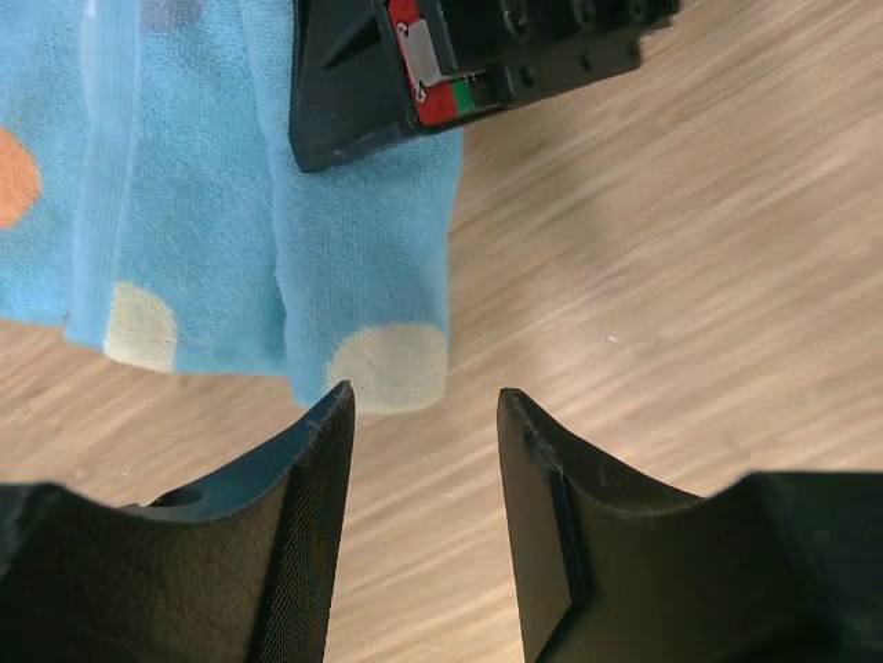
Determine the axial distance between the fingertips and the towel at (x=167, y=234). [cm] Round it. Say it as you would aloud. -> Six centimetres.
Is the gripper's aim off the towel by no more than 4.6 centimetres? -> No.
